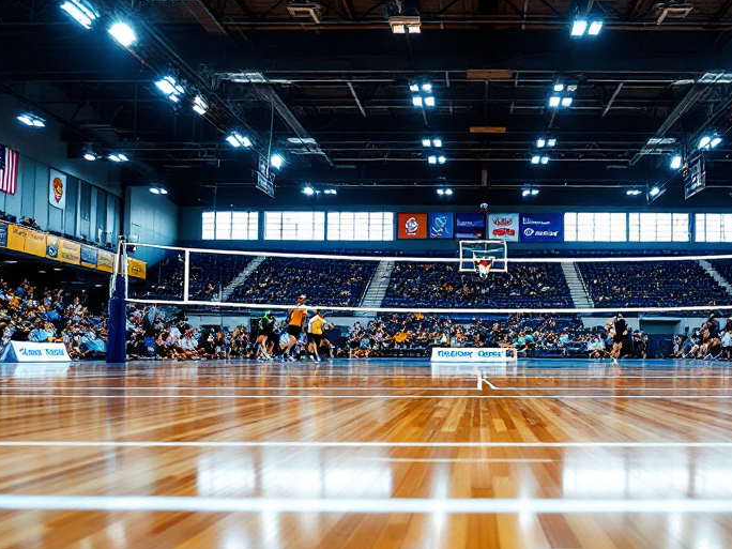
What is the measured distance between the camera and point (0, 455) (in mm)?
2151

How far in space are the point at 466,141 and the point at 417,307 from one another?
28.6 ft

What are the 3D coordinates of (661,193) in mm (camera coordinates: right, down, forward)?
(12499, -3474, 25752)

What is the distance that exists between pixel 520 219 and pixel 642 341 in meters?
10.5

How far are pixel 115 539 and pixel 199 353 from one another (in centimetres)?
2069

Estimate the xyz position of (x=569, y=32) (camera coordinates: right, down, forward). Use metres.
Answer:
(4.38, -5.13, 13.59)

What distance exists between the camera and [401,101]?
820 inches

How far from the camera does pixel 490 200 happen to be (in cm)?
3147

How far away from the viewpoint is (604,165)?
2582 centimetres

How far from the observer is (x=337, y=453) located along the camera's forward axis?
6.78 feet

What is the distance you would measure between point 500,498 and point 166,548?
68 centimetres

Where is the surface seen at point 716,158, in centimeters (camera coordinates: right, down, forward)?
(1315, -439, 2267)

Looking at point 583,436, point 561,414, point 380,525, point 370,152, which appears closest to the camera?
point 380,525

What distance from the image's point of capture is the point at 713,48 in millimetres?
14677

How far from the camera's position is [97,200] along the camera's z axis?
2933cm

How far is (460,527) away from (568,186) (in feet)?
97.0

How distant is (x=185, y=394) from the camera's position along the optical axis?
199 inches

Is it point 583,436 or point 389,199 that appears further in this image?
point 389,199

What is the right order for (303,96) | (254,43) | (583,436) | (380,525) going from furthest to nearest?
(303,96) → (254,43) → (583,436) → (380,525)

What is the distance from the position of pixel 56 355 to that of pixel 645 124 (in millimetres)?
18631

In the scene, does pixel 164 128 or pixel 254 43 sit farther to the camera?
pixel 164 128

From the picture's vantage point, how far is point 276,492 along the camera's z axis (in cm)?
149

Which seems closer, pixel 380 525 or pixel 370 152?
pixel 380 525
